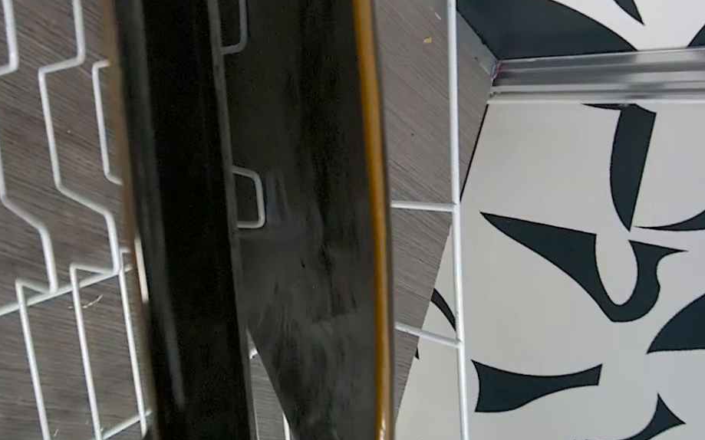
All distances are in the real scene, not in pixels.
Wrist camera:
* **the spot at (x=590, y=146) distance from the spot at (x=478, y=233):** 13.4 centimetres
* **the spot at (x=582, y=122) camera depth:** 57.5 centimetres
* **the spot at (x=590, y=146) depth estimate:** 56.5 centimetres
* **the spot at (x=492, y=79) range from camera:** 59.6 centimetres
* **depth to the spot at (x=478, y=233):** 60.4 centimetres
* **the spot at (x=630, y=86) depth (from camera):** 53.8 centimetres
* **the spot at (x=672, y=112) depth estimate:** 53.2 centimetres
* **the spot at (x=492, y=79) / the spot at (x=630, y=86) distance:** 12.2 centimetres
